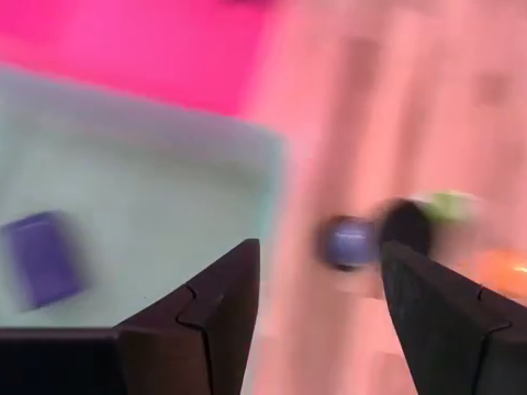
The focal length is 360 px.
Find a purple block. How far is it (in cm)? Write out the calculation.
Position in the image: (43, 256)
Edges: (29, 216), (59, 299)
Apparent size = sqrt((59 - 29)^2 + (299 - 216)^2) = 88 px
True size: about 6.3 cm
Distance from the camera = focal length * true size / apparent size = 360 * 6.3 / 88 = 25.8 cm
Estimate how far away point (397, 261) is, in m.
0.091
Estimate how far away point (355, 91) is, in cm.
33.4
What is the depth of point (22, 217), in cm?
26.5
